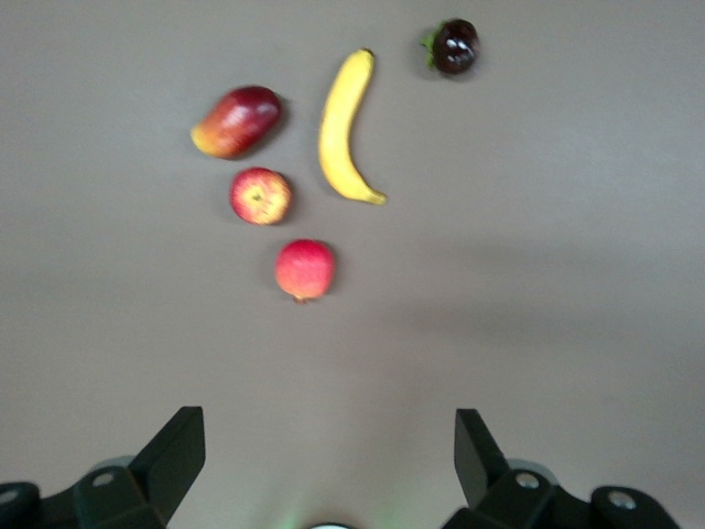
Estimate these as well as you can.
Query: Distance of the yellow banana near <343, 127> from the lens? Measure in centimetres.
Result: The yellow banana near <343, 127> sits about 53.5 cm away.
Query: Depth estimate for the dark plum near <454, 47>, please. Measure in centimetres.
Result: Somewhere near 49.6 cm.
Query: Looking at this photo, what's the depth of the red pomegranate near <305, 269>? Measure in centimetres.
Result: It's about 54.3 cm away.
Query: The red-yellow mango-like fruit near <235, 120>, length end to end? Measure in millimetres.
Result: 113 mm or so.
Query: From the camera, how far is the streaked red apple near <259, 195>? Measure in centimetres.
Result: I'd say 52.8 cm.
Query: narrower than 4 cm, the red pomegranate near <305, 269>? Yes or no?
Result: no
